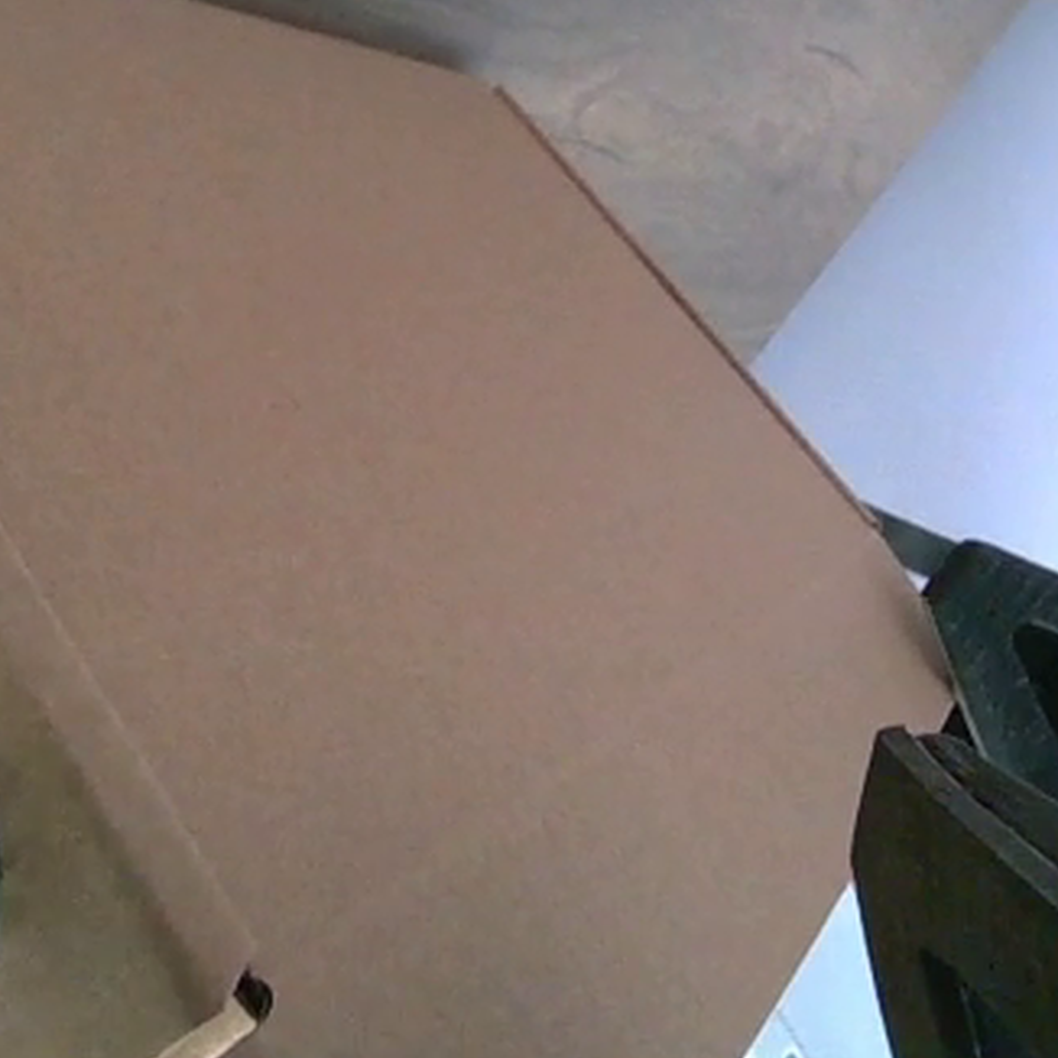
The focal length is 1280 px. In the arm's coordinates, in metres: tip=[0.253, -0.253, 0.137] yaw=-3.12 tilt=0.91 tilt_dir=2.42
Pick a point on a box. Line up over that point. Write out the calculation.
Box: at (163, 407)
Spot straight below the gripper: (53, 408)
Offset right in the image ~ 0.011 m
Offset up in the image ~ -0.013 m
Image right, in the arm's axes = (cos(yaw), sin(yaw)) = (cos(-3.12), sin(-3.12)) = (-1.000, -0.022)
Image up, in the arm's axes = (-sin(yaw), cos(yaw)) = (0.022, -1.000)
Move = offset right * image right + offset up * image up = 0.011 * (-1.000, -0.022) + (-0.013) * (0.022, -1.000) = (-0.011, 0.013) m
Goal = tip + move = (0.253, -0.253) + (-0.011, 0.013) = (0.242, -0.240) m
Length of the move = sqrt((-0.011)**2 + 0.013**2) = 0.017 m
Already lined up (within 0.02 m)? 0.017 < 0.02, so yes
